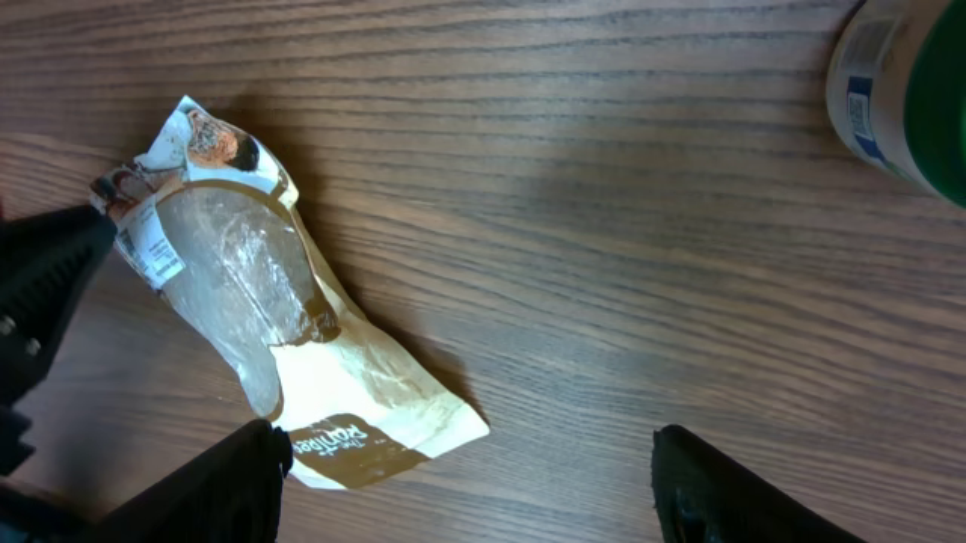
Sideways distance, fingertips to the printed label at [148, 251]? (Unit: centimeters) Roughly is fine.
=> About 16 centimeters left, I think.
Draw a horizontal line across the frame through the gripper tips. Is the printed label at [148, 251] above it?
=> Yes.
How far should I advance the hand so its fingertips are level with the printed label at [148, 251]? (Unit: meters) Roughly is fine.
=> Looks like 0.15 meters.
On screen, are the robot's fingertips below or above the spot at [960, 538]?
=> The robot's fingertips appear above the spot at [960, 538] in the frame.
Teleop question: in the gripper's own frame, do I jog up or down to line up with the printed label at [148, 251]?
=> It's down in the gripper's frame.
